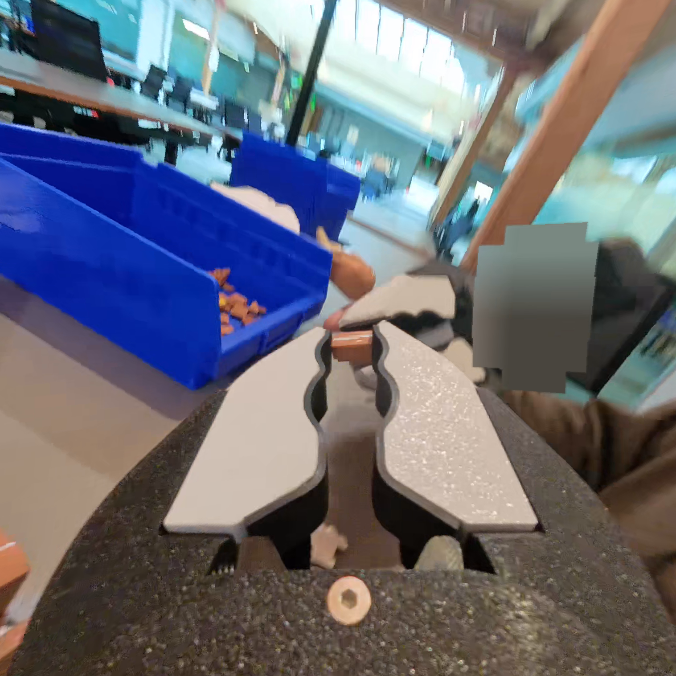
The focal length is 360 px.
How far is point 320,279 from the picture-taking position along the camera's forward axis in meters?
0.43

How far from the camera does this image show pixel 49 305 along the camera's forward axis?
31.2cm

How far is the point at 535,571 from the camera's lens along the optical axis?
53 millimetres

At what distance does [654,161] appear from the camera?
148.31 inches

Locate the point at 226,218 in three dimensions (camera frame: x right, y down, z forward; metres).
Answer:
(-0.134, -0.143, 0.448)

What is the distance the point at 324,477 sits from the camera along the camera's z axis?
7.1cm

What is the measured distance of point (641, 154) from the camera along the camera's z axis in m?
4.03

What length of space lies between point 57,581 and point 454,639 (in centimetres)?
5.9

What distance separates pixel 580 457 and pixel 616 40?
69.49 inches

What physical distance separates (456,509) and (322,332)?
7.1cm

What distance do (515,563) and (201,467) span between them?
0.06 meters

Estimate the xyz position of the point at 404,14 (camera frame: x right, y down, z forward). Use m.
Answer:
(0.917, -4.321, 5.037)

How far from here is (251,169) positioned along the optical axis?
1019mm

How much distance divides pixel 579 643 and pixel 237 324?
1.272ft

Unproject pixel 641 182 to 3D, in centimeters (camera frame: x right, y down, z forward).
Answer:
(300.2, -152.4, 350.3)

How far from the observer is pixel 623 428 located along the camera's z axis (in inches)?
14.15

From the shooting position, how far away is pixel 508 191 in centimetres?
160.9

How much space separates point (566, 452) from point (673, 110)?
14.589 feet
